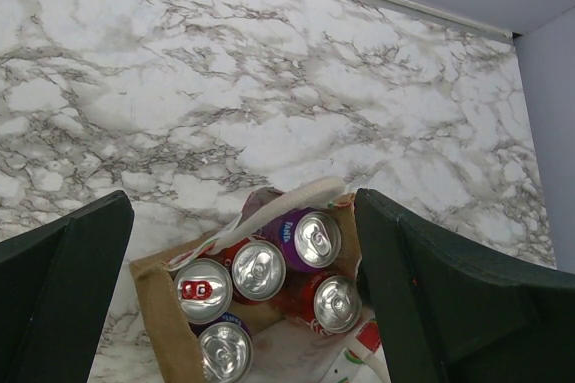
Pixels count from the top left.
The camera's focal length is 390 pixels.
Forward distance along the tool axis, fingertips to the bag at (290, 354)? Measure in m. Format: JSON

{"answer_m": 0.014}

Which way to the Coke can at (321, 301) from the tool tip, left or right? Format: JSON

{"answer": "right"}

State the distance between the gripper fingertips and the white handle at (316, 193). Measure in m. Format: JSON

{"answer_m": 0.100}

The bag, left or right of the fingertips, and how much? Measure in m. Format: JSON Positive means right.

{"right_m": 0.037}

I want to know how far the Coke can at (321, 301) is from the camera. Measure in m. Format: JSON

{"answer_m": 0.376}

